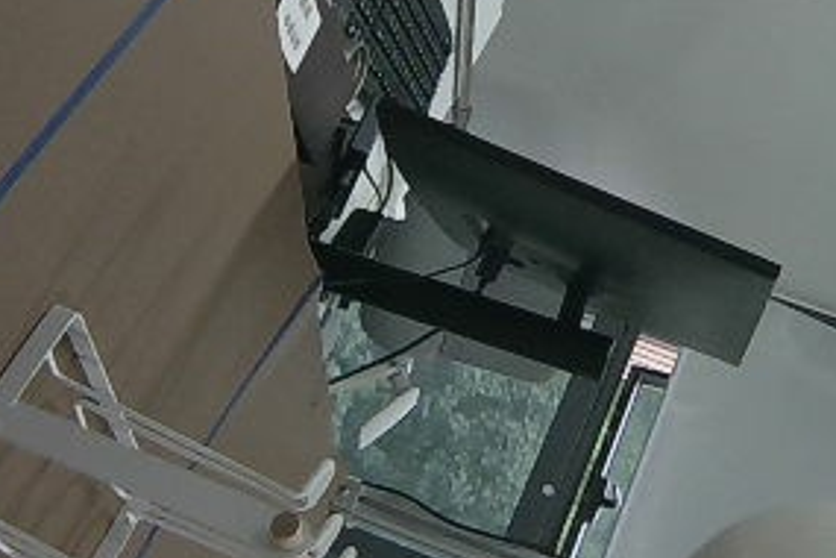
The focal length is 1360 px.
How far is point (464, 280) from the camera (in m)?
1.30
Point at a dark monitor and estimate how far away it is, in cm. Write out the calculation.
Location: (632, 262)
Edges: (394, 164), (758, 318)
Size in pixels = sqrt((758 - 394)**2 + (318 - 164)**2) = 395 px
Actual size ~ 31.6 cm
Distance = focal length * actual size / size in pixels = 1360 * 31.6 / 395 = 108.8 cm
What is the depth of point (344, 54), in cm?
111.7
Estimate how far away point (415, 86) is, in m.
1.47
